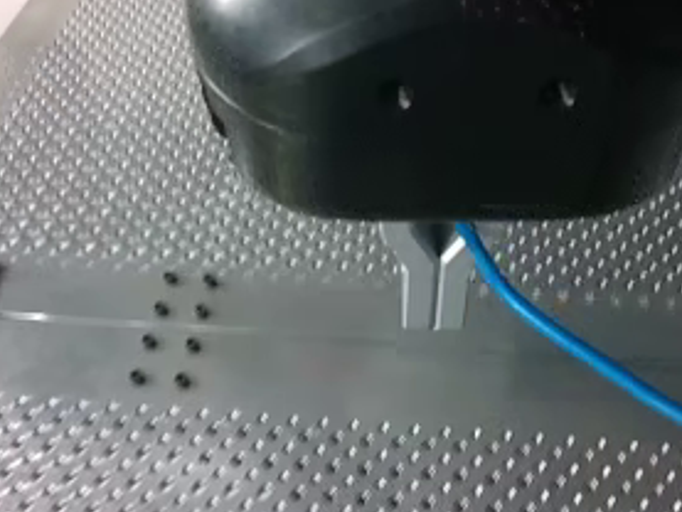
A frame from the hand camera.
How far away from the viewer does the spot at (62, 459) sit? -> Approx. 479 millimeters.
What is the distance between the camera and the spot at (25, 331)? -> Approx. 547 millimeters.
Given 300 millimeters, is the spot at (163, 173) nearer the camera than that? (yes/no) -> No.
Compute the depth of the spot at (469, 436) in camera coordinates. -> Approx. 478 millimeters.
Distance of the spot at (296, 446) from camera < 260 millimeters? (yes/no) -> No.
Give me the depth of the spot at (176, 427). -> Approx. 490 millimeters.
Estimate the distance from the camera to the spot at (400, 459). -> Approx. 468 millimeters.
